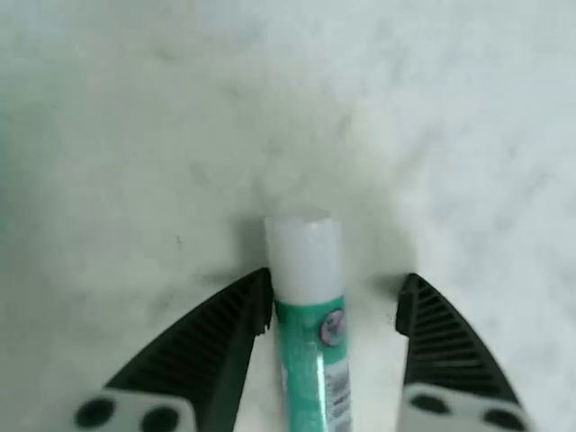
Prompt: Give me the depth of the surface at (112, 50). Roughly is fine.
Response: The camera is 13cm from the surface at (112, 50).

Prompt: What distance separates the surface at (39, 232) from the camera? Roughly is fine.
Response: Maybe 15cm.

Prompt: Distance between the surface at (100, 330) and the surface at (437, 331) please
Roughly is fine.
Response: That's roughly 12cm.

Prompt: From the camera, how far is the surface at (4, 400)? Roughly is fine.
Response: Estimated at 16cm.

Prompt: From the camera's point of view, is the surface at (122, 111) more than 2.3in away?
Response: Yes

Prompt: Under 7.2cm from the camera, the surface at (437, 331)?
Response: No

